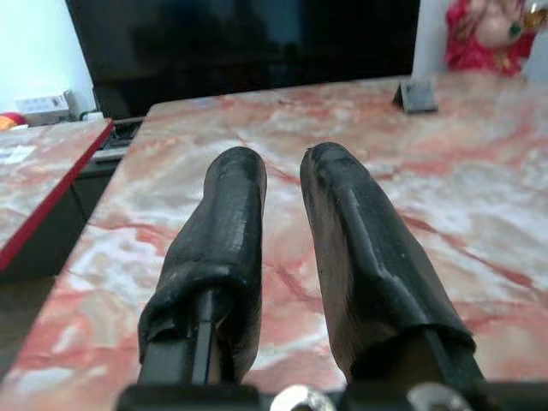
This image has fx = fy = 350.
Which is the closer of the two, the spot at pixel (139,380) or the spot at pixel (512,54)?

The spot at pixel (139,380).

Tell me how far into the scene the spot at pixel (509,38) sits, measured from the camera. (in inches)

44.4 in.

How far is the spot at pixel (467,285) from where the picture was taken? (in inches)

10.6 in.

